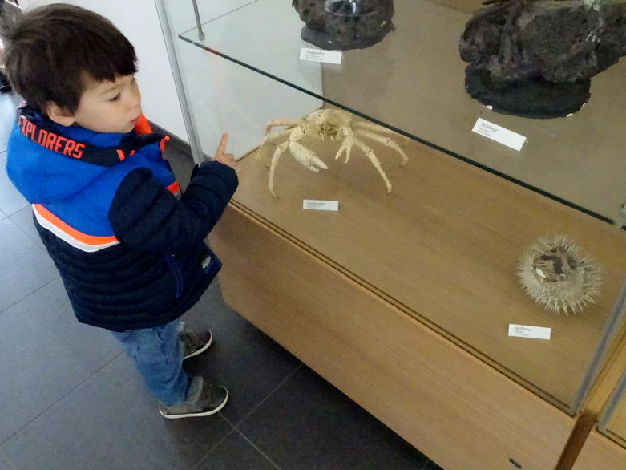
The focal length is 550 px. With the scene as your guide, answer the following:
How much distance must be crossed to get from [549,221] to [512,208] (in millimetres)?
86

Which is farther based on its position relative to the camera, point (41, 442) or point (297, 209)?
point (41, 442)

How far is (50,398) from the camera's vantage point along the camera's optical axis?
1657 mm

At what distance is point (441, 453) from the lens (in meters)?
1.28

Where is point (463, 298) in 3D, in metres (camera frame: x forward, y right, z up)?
(1.08, 0.30, -0.13)

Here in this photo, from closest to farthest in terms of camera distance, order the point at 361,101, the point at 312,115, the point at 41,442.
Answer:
1. the point at 361,101
2. the point at 312,115
3. the point at 41,442

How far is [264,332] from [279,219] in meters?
0.56

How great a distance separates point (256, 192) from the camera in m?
1.36

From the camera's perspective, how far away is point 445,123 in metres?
0.91

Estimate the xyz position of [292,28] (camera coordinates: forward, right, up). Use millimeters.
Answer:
(1128, -42, 434)

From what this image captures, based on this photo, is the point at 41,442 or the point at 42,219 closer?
the point at 42,219

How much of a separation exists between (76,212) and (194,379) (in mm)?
723

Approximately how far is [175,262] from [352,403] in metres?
0.71

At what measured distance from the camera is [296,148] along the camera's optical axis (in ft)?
4.29

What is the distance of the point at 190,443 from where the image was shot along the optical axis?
152cm

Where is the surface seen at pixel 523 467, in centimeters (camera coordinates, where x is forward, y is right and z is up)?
(106, 41, -45)

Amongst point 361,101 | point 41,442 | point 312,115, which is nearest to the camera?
point 361,101

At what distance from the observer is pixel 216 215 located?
1090 mm

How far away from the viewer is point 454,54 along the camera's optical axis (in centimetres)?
98

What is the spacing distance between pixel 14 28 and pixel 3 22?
1.0 inches

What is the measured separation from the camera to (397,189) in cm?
133

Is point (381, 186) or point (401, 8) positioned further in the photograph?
point (381, 186)

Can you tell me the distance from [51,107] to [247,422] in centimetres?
100
